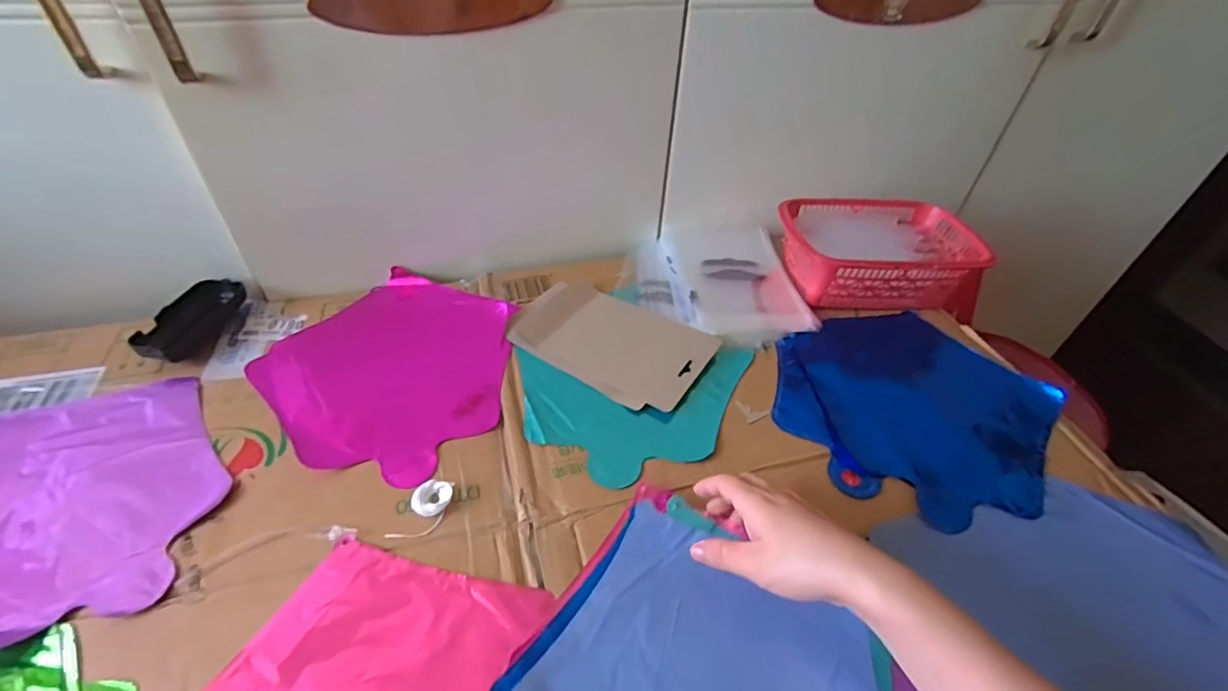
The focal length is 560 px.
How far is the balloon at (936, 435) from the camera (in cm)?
52.9
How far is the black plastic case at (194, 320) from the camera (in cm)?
55.2
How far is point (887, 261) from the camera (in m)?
0.62
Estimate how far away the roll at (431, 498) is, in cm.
43.1
